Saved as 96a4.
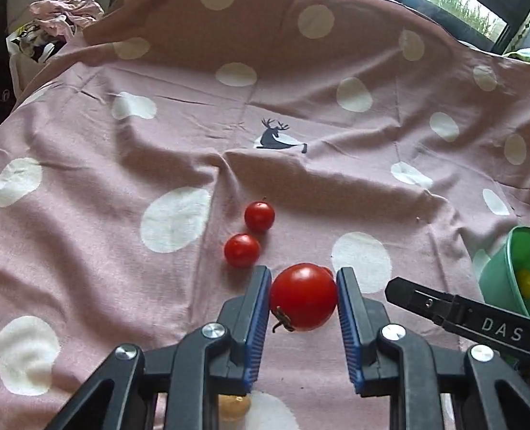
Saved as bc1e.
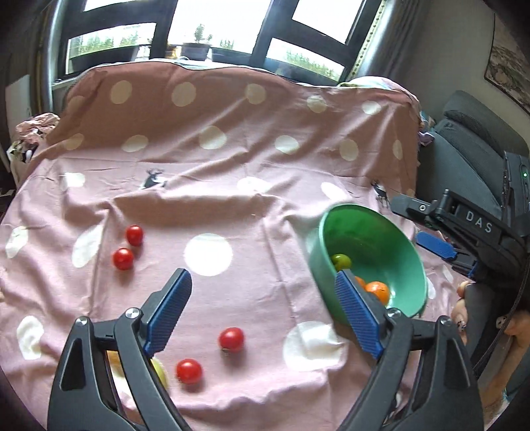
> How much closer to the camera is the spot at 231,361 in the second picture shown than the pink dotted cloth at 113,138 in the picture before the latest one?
4.6in
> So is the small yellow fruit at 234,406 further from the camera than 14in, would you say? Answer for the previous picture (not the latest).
no
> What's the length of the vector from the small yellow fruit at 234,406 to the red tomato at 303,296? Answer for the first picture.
4.0in
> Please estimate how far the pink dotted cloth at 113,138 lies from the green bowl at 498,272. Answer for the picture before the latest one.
17.1in
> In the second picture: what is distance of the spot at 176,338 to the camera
6.9in
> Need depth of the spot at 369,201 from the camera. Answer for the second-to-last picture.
11.9in
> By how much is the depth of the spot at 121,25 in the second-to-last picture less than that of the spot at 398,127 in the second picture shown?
5.0in
